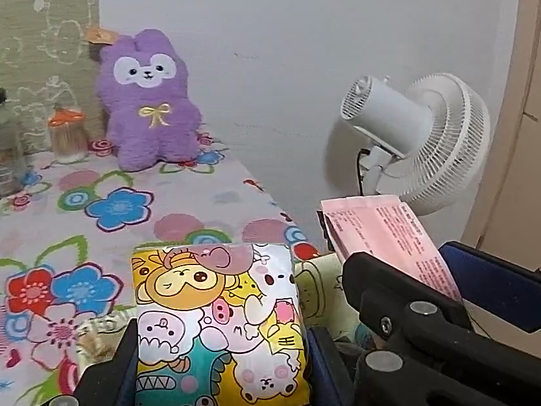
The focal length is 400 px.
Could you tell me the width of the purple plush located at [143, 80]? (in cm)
Approximately 12.1 cm.

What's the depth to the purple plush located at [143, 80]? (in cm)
Estimated at 53.0 cm.

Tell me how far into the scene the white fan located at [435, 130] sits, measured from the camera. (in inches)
Roughly 24.9 in from the viewpoint.

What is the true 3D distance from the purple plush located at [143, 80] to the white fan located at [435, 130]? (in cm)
roughly 50.4 cm

